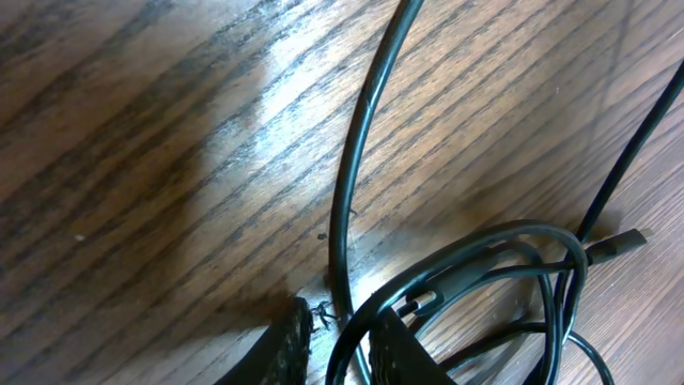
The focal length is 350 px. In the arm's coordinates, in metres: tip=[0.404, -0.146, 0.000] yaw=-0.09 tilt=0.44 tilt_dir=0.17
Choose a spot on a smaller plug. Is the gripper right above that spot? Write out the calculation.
Smaller plug: pixel (619, 245)
Spot straight below the gripper: (328, 299)
Gap right in the picture ≈ 0.143 m
Gap up in the picture ≈ -0.011 m, after correcting for the viewing angle (in raw pixels, the point is above the landing spot)
Picture right, in the arm's axes = (cos(yaw), sin(yaw)) = (cos(-0.09), sin(-0.09)) = (0.996, -0.090)
Picture up, in the arm's axes = (-sin(yaw), cos(yaw)) = (0.090, 0.996)
Move = gap right × picture right + gap up × picture up = 0.143 × (0.996, -0.090) + (-0.011) × (0.090, 0.996) = (0.141, -0.024) m
Target = tip + move = (0.404, -0.146) + (0.141, -0.024) = (0.545, -0.170) m
Distance to move = √(0.141² + (-0.024)²) = 0.143 m
Lined up (within 0.02 m)? 0.143 ≥ 0.02, so no
